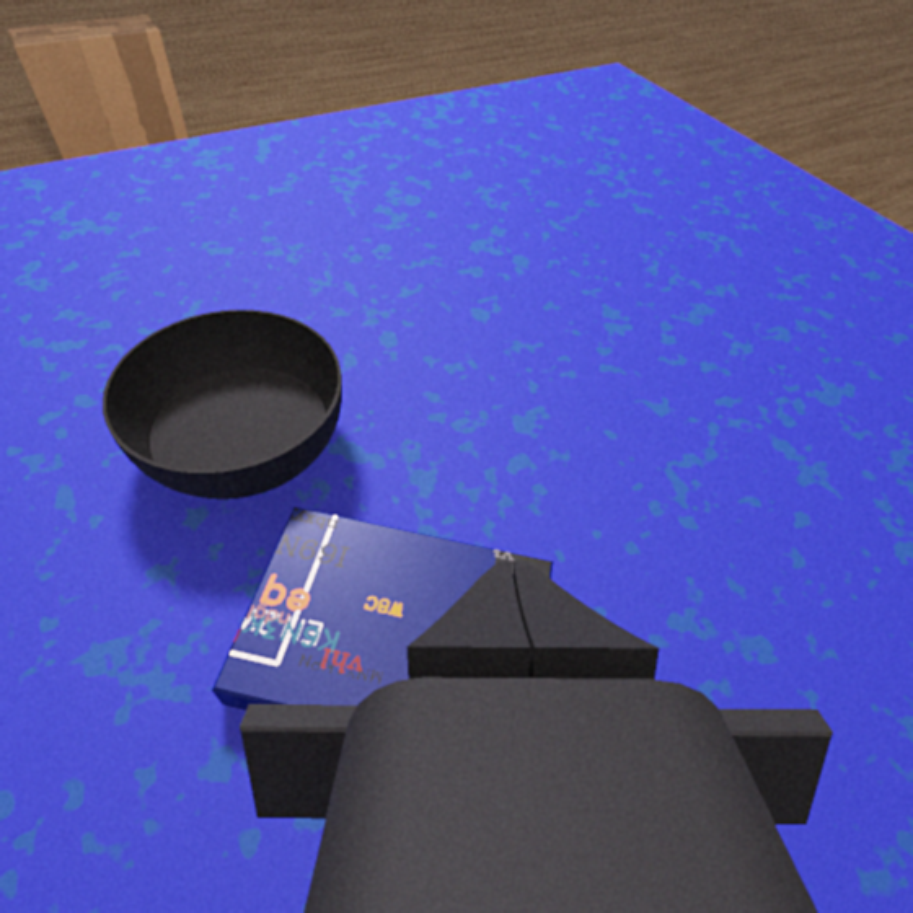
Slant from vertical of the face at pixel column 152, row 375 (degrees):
16 deg
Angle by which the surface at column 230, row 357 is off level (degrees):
61 deg
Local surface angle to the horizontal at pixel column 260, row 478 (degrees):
82 deg
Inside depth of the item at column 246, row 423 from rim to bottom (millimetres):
22 mm
